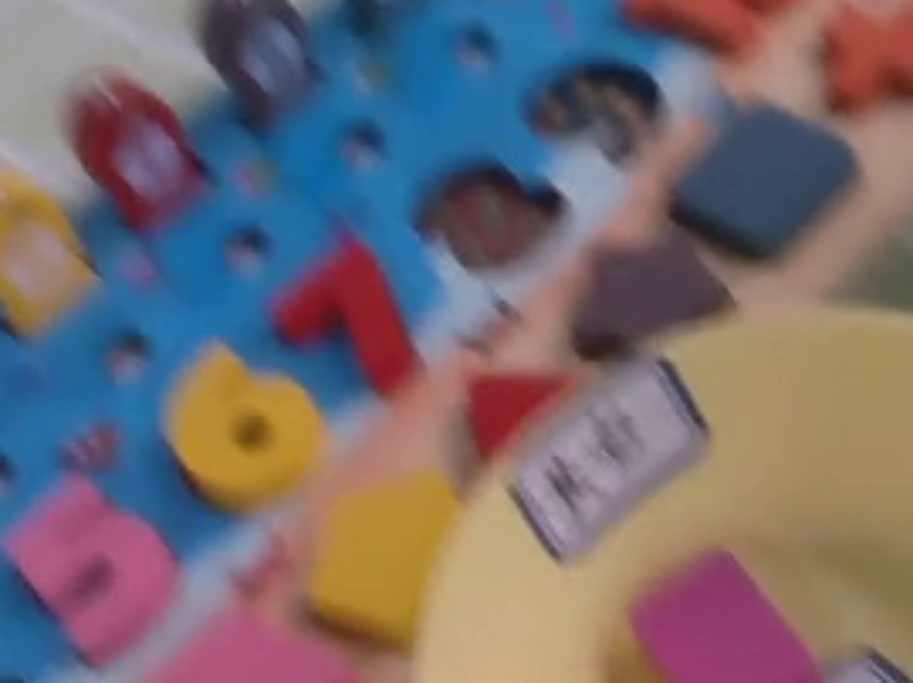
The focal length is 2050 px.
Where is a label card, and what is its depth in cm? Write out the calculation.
Pixel: (634, 434)
Edge pixels: (528, 522), (683, 392)
Size in the image = sqrt((683 - 528)^2 + (522 - 392)^2) = 202 px
Actual size ≈ 3.7 cm
Depth = focal length * actual size / size in the image = 2050 * 3.7 / 202 = 37.5 cm
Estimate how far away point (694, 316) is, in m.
0.43
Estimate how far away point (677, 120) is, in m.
0.49
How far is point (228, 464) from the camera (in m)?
0.43
